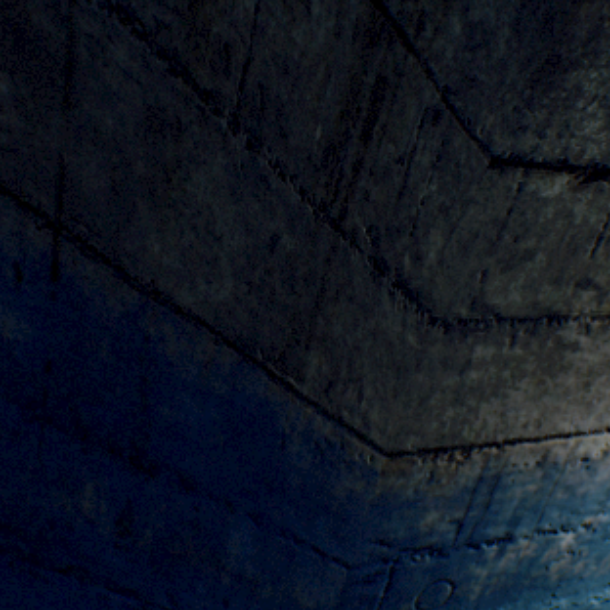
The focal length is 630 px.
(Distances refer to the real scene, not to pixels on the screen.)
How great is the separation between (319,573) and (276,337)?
68cm

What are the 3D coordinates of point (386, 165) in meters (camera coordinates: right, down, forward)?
(0.13, -0.23, 1.01)

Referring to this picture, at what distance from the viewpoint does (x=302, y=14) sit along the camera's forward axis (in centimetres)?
82

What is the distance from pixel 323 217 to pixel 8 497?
71 cm

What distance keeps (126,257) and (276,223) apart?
243mm

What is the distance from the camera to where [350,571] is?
1.57m

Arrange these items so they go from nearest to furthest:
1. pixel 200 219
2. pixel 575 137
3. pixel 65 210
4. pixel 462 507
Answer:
pixel 65 210 < pixel 200 219 < pixel 575 137 < pixel 462 507

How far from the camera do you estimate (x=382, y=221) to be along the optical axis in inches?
42.4

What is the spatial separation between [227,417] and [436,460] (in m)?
0.55

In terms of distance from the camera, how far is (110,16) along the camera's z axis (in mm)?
739

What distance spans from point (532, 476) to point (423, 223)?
853mm

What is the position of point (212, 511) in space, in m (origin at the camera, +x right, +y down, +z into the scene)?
(-0.19, 0.39, 1.29)

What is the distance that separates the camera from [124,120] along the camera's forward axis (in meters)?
0.82

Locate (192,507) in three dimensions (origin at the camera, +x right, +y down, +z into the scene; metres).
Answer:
(-0.22, 0.38, 1.26)

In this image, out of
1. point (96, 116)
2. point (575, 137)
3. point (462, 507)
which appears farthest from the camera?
point (462, 507)

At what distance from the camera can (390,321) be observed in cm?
121

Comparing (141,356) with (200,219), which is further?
(141,356)

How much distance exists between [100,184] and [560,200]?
2.76 feet

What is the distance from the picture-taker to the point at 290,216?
1001 mm

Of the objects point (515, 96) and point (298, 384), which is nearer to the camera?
point (515, 96)

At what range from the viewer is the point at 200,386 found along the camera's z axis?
1.11m

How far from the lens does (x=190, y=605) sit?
141 centimetres

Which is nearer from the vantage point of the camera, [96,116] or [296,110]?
[96,116]
